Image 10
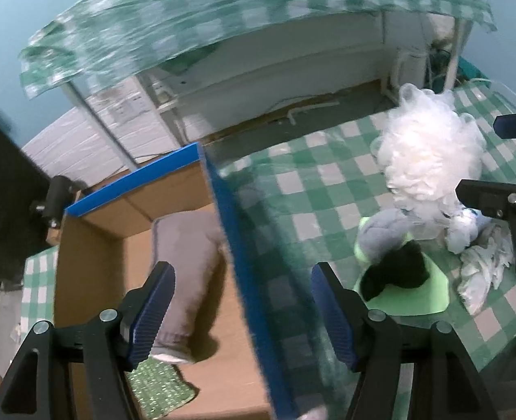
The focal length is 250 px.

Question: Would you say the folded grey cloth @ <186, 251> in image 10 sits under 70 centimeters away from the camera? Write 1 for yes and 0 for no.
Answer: 1

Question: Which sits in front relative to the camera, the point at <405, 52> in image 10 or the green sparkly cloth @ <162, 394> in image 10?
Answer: The green sparkly cloth @ <162, 394> in image 10

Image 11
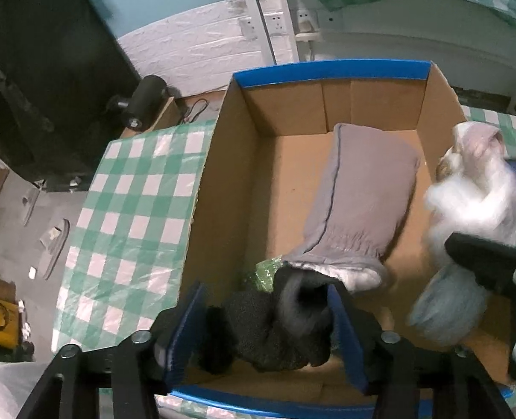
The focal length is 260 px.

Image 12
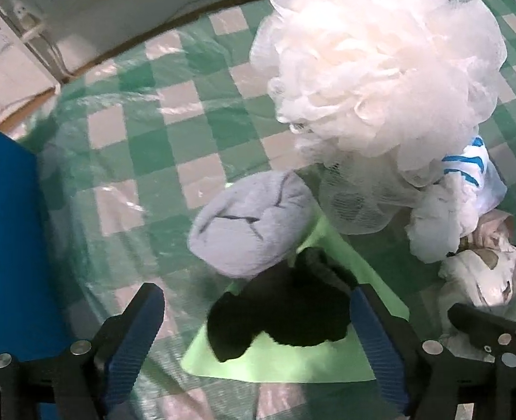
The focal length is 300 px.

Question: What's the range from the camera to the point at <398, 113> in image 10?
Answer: 26.1 centimeters

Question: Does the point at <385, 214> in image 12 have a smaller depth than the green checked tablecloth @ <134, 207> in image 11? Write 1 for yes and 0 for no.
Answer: 1

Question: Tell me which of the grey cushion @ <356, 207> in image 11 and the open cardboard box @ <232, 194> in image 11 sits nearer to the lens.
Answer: The grey cushion

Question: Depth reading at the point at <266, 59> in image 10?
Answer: 74.4 centimeters

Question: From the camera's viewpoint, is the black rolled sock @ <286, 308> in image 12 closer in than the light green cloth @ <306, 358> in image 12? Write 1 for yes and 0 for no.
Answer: 1

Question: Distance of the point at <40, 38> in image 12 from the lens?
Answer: 53.6 centimeters

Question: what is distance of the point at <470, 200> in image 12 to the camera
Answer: 14.2 centimeters

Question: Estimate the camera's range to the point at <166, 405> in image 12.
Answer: 13.9 centimeters

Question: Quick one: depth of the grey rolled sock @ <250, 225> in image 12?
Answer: 14.0 centimeters

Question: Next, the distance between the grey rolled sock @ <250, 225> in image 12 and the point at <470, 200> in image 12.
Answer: 12.8 centimeters

